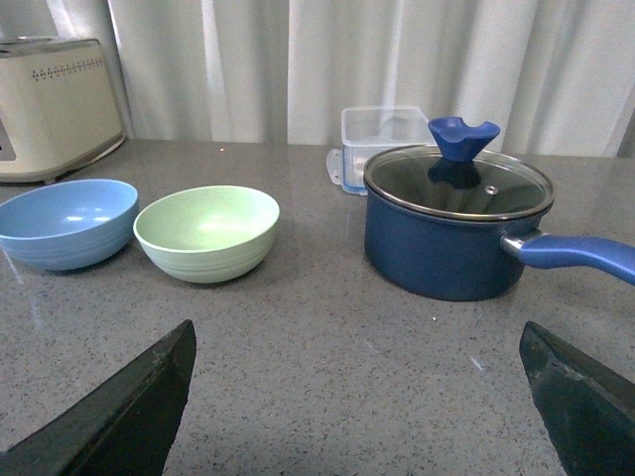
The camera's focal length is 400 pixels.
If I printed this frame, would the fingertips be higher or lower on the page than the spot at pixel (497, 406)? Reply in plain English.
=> The fingertips are higher in the frame.
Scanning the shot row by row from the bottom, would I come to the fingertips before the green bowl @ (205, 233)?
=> Yes.
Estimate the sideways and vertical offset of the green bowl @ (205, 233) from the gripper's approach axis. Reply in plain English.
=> You'd move 0.127 m to the left and 0.130 m down.
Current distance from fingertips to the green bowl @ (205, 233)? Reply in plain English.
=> roughly 0.342 m
